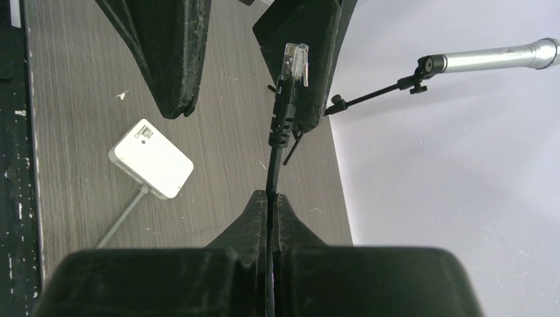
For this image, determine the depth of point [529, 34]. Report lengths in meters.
approximately 0.60 m
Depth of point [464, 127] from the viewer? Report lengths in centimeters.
approximately 68 cm
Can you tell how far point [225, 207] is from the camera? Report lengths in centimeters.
approximately 50 cm
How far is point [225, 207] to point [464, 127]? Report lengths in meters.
approximately 0.59 m
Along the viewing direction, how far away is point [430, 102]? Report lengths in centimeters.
approximately 72 cm
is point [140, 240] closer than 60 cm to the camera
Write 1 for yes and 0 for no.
1
